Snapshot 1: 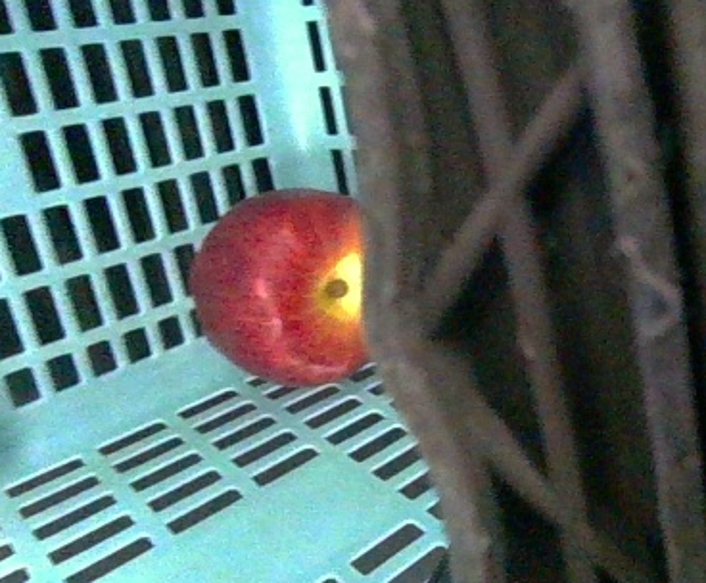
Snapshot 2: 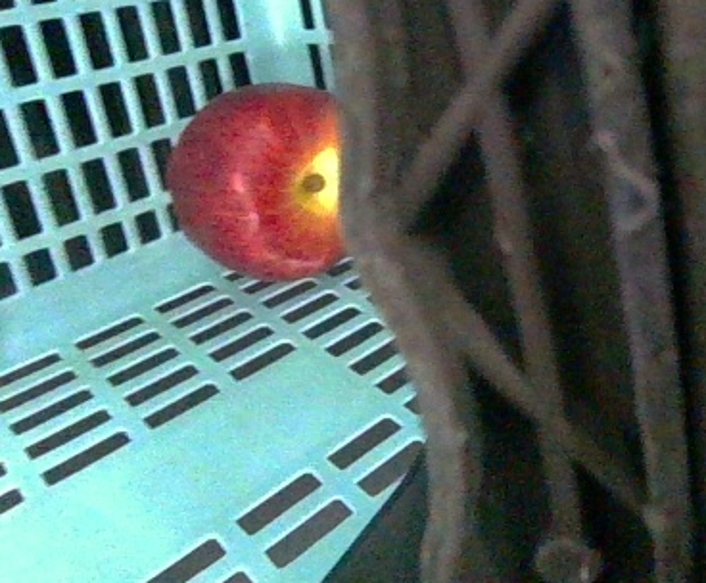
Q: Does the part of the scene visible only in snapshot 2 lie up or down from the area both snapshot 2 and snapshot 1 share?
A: down
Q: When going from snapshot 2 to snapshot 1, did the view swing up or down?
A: up
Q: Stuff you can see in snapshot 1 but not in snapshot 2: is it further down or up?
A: up
